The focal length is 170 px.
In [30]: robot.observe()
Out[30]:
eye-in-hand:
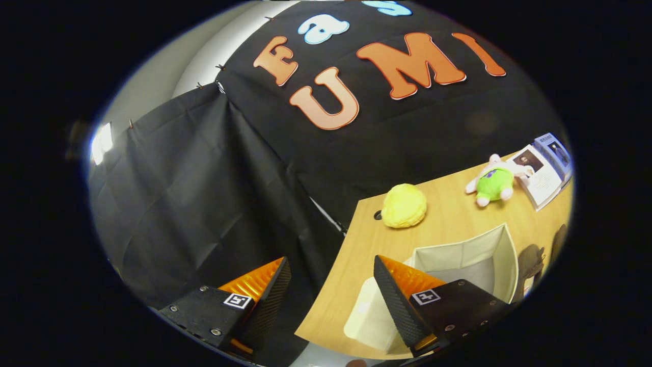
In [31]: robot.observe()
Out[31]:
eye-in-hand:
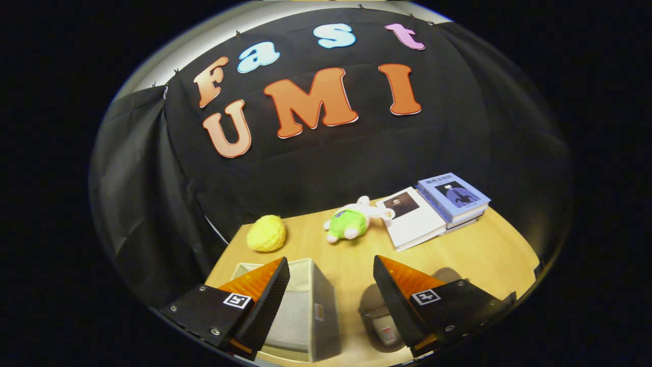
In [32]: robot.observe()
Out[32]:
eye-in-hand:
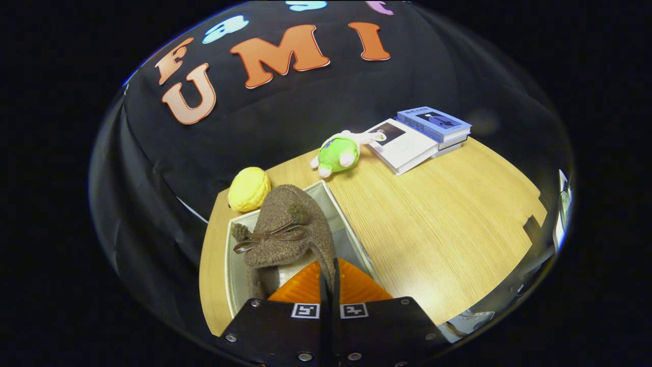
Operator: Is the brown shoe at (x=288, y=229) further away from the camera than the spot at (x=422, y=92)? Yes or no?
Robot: no
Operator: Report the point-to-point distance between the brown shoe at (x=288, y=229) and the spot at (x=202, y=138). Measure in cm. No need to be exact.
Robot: 80
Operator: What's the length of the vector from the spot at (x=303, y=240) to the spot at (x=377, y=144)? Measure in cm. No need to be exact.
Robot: 48
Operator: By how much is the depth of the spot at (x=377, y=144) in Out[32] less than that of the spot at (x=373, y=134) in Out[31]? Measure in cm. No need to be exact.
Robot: 14
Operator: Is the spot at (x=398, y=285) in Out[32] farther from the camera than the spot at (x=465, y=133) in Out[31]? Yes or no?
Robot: no
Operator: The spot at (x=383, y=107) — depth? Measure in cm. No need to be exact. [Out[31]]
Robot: 60
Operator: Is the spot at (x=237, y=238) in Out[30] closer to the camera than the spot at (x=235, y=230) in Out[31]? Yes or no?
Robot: yes
